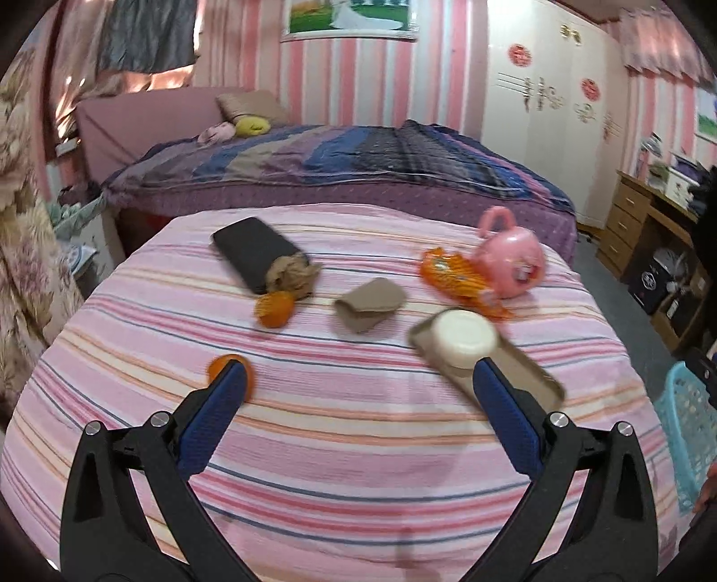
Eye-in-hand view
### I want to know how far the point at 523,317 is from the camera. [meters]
0.263 m

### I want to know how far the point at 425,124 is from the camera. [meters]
2.313 m

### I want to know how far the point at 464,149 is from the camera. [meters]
1.240 m

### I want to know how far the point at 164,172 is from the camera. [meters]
0.893 m

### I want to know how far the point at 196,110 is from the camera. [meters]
1.556 m

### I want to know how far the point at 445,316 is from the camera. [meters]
0.241 m

